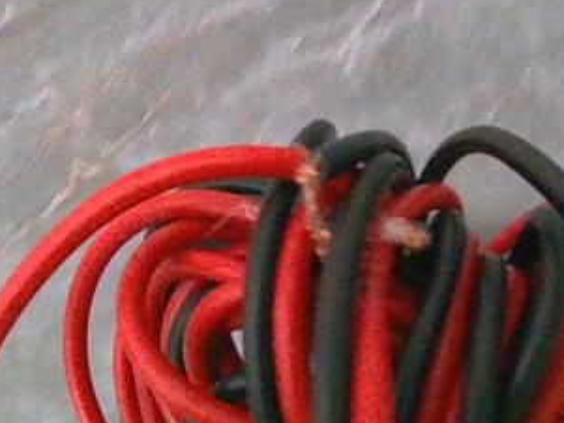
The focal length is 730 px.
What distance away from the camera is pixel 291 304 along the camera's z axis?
0.228 ft

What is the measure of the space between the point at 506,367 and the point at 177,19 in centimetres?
14.5

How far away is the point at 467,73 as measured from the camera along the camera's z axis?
13.9 cm

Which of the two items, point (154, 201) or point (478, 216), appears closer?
point (154, 201)

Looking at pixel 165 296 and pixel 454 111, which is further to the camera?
pixel 454 111

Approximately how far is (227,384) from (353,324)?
2.6 centimetres

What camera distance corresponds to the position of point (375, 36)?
0.503ft

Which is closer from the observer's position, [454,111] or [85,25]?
[454,111]

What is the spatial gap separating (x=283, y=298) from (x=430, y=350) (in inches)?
0.58

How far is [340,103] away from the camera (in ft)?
0.512

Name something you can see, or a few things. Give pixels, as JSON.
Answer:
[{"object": "cables", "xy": [388, 347]}]

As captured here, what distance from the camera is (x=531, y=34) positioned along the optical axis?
133 mm

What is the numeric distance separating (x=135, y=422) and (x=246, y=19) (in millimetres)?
105

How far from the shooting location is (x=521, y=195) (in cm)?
12.8

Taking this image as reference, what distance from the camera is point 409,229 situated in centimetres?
7.2

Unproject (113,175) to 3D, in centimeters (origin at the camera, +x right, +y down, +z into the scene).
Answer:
(-4.3, -0.9, 19.5)

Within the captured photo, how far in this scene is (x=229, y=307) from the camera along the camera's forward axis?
0.276 ft

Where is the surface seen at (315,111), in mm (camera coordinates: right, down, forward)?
(8, -22, 159)
